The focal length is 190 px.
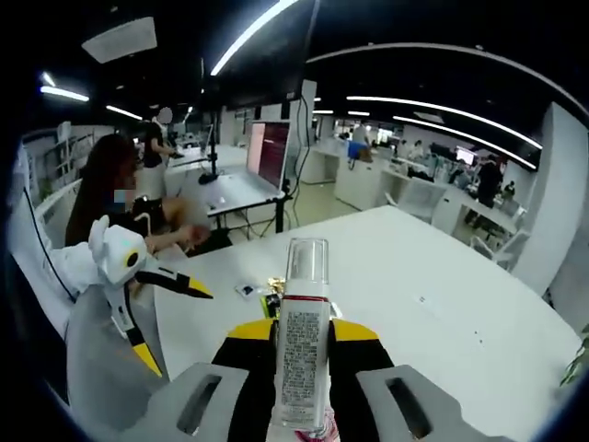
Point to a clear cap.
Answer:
(307,262)

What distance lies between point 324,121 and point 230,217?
13.233 ft

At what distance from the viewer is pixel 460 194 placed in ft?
6.78

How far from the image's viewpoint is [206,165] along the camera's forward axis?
1573mm

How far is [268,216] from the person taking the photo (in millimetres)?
2256

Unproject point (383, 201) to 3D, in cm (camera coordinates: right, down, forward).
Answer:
(110.1, -42.3, 262.7)

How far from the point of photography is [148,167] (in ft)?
4.83

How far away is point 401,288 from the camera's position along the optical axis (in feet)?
1.58

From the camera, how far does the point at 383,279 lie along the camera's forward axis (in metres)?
0.52

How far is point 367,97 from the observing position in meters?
4.10

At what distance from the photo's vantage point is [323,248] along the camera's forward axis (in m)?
0.13

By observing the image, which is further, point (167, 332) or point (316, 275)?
point (167, 332)

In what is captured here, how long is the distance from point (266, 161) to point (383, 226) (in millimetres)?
561

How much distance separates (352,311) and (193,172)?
5.682 feet

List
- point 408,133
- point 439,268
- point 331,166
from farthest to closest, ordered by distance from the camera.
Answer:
point 408,133
point 331,166
point 439,268

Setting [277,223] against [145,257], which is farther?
[277,223]

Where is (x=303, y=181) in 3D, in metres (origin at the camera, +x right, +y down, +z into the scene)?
(-0.068, -1.005, 3.925)

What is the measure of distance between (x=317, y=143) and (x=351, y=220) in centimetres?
345.3
